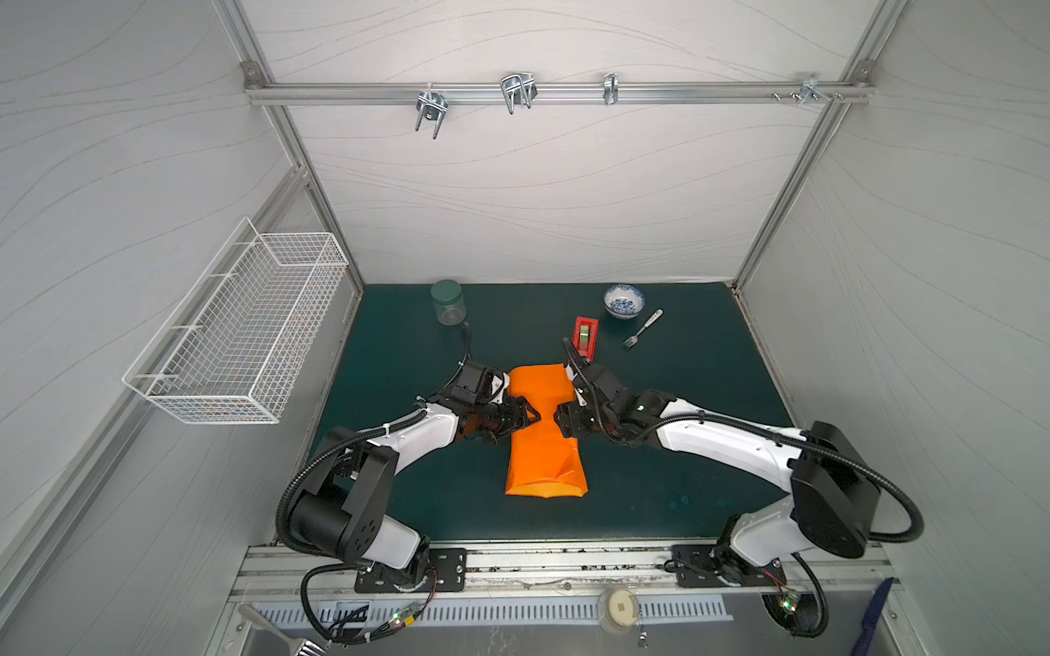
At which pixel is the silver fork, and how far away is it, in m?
(632, 341), 1.115 m
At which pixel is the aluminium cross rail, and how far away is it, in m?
(788, 91), 0.819 m
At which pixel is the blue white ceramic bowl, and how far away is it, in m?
(624, 301), 1.182 m
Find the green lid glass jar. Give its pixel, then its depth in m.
(447, 297), 1.074 m
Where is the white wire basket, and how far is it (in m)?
(235, 347), 0.700 m
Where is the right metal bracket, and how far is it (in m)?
(812, 87), 0.786 m
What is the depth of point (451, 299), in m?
1.075
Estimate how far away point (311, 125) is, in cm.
89.6
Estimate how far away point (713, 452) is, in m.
0.533
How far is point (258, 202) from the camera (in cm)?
83.5
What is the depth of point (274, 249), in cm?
79.8
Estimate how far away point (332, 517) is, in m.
0.442
